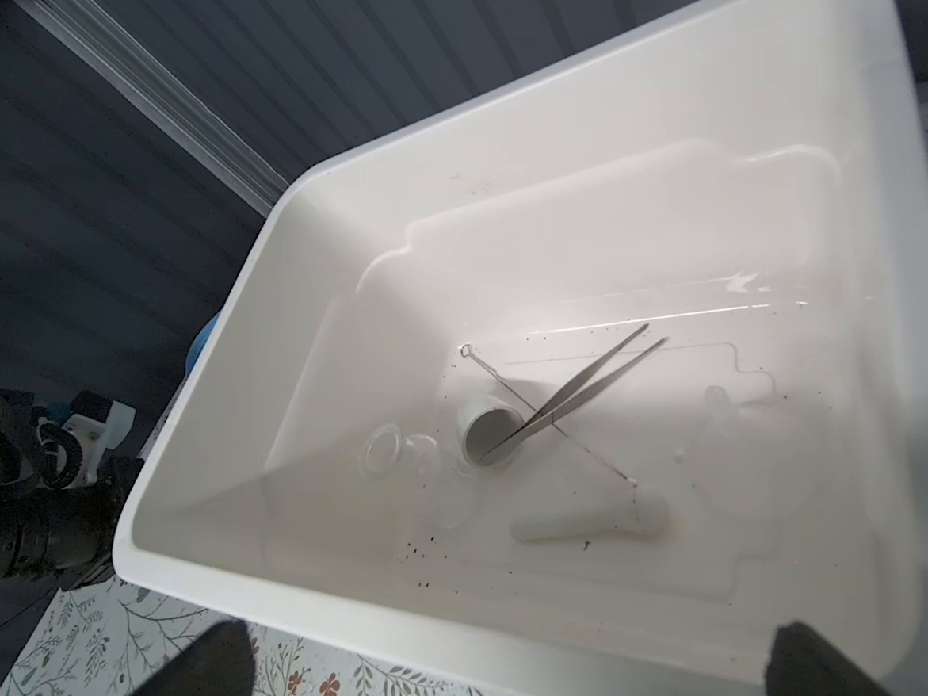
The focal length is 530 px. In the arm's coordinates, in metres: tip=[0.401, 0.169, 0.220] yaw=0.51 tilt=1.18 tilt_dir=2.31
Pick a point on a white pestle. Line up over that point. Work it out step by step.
White pestle: at (589, 522)
Going straight down, the gripper lands at: (582, 679)
Offset right in the image ≈ -0.056 m
Offset up in the image ≈ 0.100 m
Image right, in the arm's axes = (cos(yaw), sin(yaw)) = (cos(0.51), sin(0.51)) = (0.873, 0.488)
Image up, in the arm's axes = (-sin(yaw), cos(yaw)) = (-0.488, 0.873)
Move = offset right * image right + offset up * image up = -0.056 * (0.873, 0.488) + 0.100 * (-0.488, 0.873) = (-0.098, 0.060) m
Target = tip + move = (0.401, 0.169) + (-0.098, 0.060) = (0.303, 0.229) m
Length of the move = sqrt((-0.098)^2 + 0.060^2) = 0.115 m
Already lined up (within 0.02 m)? 0.115 >= 0.02, so no
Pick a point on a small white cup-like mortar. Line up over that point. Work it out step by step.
Small white cup-like mortar: at (490, 433)
Going straight down, the gripper lands at: (582, 679)
Offset right in the image ≈ -0.109 m
Offset up in the image ≈ 0.156 m
Image right, in the arm's axes = (cos(yaw), sin(yaw)) = (cos(0.51), sin(0.51)) = (0.873, 0.488)
Image up, in the arm's axes = (-sin(yaw), cos(yaw)) = (-0.488, 0.873)
Move = offset right * image right + offset up * image up = -0.109 * (0.873, 0.488) + 0.156 * (-0.488, 0.873) = (-0.171, 0.083) m
Target = tip + move = (0.401, 0.169) + (-0.171, 0.083) = (0.230, 0.252) m
Length of the move = sqrt((-0.171)^2 + 0.083^2) = 0.190 m
Already lined up (within 0.02 m)? 0.190 >= 0.02, so no
